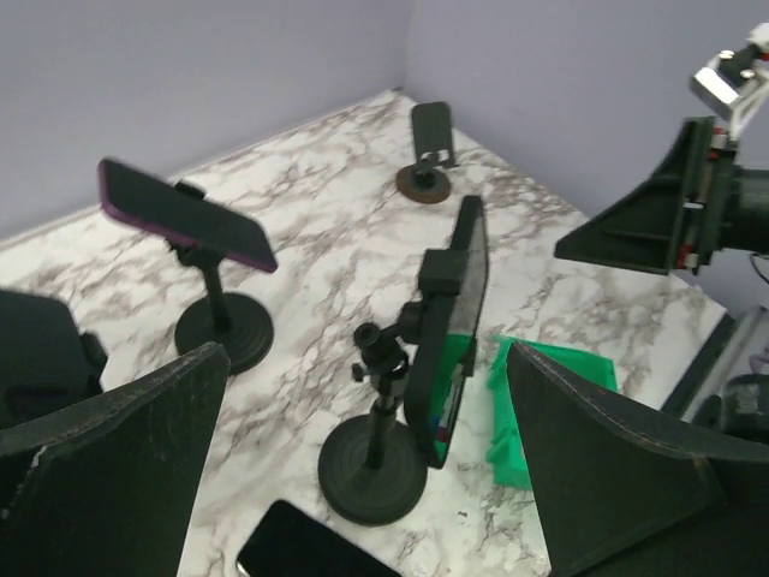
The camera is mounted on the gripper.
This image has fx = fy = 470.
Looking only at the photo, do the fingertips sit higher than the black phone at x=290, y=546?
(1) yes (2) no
(1)
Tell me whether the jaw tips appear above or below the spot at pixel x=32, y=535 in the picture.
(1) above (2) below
(1)
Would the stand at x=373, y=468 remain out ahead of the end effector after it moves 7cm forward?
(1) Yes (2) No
(1)
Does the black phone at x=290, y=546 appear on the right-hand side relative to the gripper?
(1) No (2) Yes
(1)
